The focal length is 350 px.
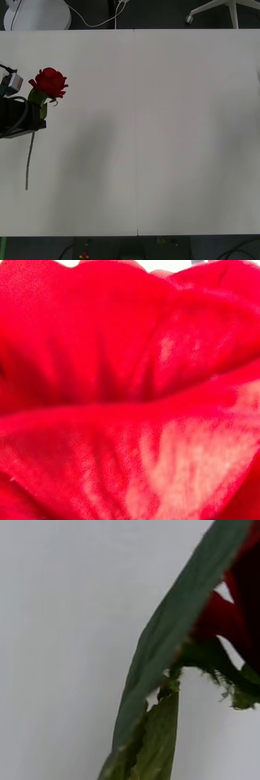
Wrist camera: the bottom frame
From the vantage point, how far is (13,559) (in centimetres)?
21.9

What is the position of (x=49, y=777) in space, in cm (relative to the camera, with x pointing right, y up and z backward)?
(-5.9, -9.3, -24.2)

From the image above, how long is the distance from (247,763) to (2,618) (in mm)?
252

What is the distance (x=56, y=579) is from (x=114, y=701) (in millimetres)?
96

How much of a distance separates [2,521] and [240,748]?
0.27 meters

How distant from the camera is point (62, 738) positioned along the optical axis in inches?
9.58

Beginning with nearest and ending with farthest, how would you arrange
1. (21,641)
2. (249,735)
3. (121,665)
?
(21,641) → (121,665) → (249,735)

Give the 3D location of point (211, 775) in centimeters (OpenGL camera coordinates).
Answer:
(7.4, -11.4, -30.4)

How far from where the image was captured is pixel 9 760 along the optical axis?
0.752ft

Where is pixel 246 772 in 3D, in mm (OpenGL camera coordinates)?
(112, -118, -322)

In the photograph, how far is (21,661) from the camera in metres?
0.23

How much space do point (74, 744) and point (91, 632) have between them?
82 millimetres

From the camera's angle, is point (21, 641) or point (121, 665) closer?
point (21, 641)

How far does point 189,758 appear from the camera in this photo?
292 mm

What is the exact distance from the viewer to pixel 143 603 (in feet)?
0.85

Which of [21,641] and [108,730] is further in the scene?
[108,730]

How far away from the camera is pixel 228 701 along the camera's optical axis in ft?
0.99

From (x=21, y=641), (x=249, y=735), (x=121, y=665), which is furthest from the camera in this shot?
(x=249, y=735)

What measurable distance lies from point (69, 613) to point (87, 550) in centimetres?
4.4

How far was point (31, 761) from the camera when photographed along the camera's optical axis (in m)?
0.24

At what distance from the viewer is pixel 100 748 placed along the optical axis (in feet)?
0.84

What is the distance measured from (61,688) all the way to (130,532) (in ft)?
0.39

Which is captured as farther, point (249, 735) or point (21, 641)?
point (249, 735)
